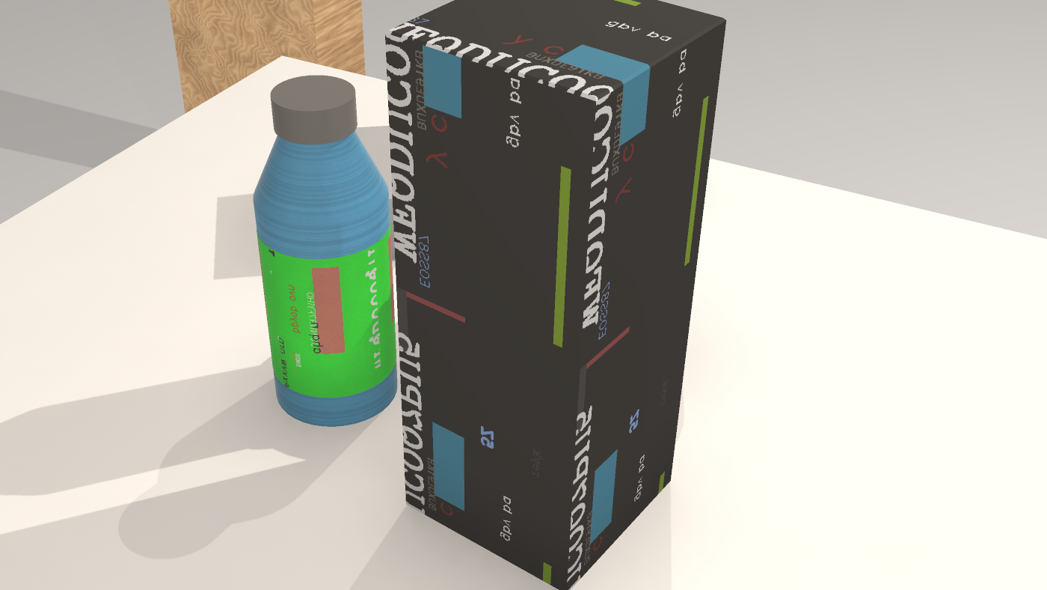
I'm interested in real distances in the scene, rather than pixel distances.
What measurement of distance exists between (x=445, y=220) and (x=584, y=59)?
0.068 meters

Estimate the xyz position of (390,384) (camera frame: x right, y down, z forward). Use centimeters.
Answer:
(-5.4, 3.6, 50.0)

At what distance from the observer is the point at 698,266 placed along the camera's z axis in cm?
59.5

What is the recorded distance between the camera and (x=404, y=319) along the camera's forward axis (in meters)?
0.405

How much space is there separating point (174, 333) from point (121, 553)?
0.132 m

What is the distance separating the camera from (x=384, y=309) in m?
0.477

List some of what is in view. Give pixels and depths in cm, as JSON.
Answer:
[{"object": "box", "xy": [547, 262], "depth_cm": 35.4}]

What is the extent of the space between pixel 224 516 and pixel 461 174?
0.569ft

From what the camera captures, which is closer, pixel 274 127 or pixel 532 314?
pixel 532 314

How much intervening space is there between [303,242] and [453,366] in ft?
0.269

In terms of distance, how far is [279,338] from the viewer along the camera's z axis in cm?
47.6

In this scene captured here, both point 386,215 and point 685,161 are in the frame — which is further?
point 386,215

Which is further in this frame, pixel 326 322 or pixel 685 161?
pixel 326 322

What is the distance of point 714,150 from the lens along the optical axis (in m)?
2.149

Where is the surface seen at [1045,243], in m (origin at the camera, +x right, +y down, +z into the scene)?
(0.264, -0.026, 0.620)

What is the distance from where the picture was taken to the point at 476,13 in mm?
362

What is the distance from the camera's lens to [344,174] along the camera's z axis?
1.442 feet

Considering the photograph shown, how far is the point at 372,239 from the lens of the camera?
1.489 feet
